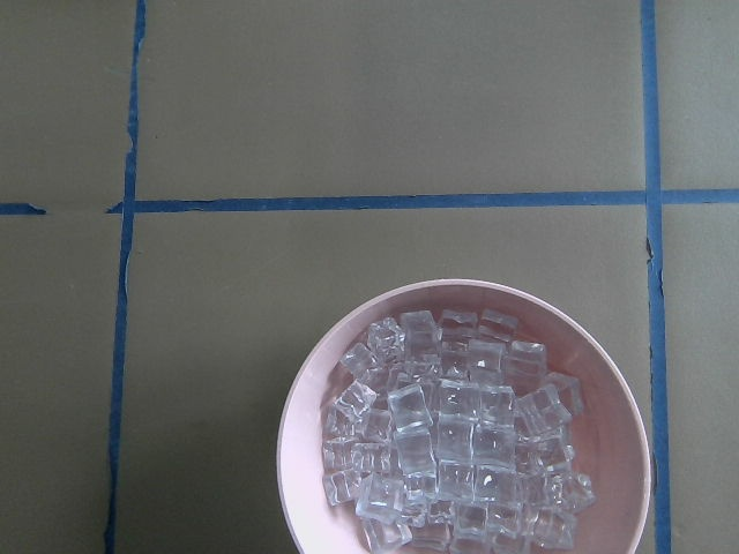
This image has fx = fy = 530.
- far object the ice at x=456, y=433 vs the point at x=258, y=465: the point at x=258, y=465
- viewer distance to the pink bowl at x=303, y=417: 0.327 metres
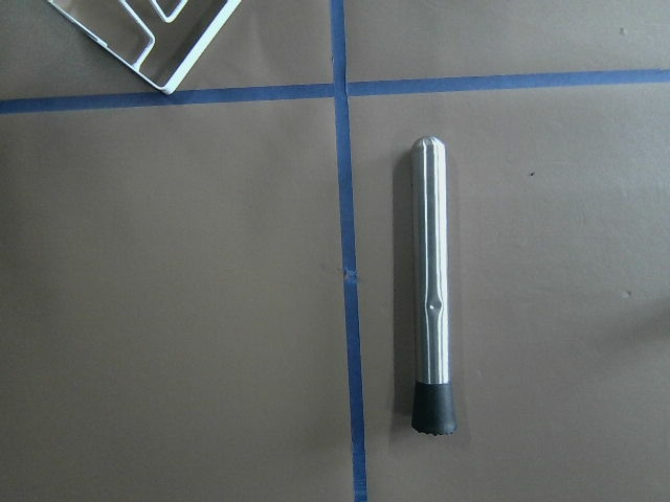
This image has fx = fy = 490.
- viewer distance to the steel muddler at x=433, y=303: 0.341 metres
